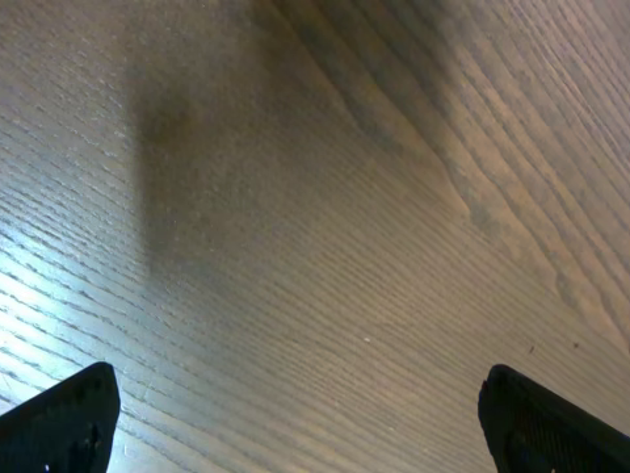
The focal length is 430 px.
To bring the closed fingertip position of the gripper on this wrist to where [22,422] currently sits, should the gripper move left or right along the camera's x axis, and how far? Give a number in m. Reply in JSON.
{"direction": "left", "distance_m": 0.041}

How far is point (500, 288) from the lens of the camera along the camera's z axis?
0.825 feet

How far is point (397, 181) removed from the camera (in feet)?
0.701

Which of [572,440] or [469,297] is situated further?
[469,297]

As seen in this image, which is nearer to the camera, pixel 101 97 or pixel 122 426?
pixel 101 97

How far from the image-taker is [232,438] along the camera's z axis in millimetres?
206

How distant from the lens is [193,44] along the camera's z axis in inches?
6.64

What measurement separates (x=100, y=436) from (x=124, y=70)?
133mm

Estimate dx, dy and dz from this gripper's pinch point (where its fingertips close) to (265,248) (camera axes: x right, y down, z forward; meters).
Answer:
(-0.017, -0.028, 0.100)

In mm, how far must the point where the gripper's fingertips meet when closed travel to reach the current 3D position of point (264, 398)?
124

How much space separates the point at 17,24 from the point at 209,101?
0.071m

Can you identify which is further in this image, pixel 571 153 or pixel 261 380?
pixel 571 153

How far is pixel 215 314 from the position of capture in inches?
7.54

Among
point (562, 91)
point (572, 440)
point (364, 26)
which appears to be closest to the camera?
point (572, 440)

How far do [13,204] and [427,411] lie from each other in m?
0.231

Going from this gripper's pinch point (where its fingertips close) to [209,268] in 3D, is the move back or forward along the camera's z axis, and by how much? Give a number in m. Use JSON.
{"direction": "forward", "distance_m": 0.092}

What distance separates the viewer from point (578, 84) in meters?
0.246

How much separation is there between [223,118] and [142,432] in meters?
0.145

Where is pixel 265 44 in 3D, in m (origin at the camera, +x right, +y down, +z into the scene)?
(-0.021, -0.081, 0.179)

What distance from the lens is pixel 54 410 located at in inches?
2.79

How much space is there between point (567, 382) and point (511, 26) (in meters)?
0.225

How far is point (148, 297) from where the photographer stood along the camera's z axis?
0.179 metres

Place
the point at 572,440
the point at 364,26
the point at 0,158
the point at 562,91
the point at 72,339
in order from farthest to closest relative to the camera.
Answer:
the point at 562,91 → the point at 364,26 → the point at 72,339 → the point at 0,158 → the point at 572,440

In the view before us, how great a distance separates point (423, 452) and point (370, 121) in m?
0.192

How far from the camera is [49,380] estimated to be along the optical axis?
0.170 meters

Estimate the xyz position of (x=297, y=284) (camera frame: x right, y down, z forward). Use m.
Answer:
(-0.009, 0.023, 0.203)

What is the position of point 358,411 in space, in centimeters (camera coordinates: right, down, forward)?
(2.3, 9.4, 23.0)
